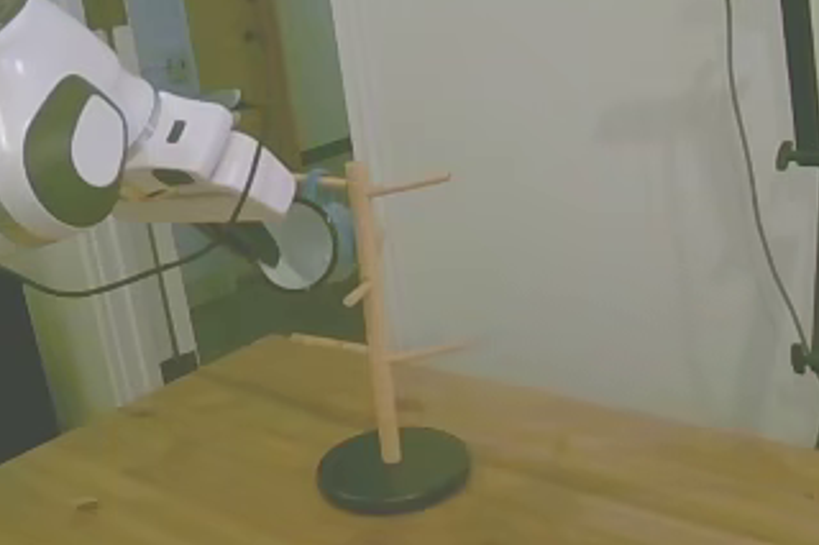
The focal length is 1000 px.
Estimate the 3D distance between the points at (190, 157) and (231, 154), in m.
0.035
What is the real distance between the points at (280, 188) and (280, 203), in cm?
1.2
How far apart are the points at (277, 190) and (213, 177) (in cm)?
5.6
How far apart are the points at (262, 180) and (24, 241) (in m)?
0.187
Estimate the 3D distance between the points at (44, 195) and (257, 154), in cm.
18.5
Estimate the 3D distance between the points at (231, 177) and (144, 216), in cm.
15.9
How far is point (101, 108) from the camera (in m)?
0.700
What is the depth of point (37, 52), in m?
0.689
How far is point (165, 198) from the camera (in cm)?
85.2
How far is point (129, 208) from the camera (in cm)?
89.2
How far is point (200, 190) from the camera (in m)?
0.825
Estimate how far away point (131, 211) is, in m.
0.896
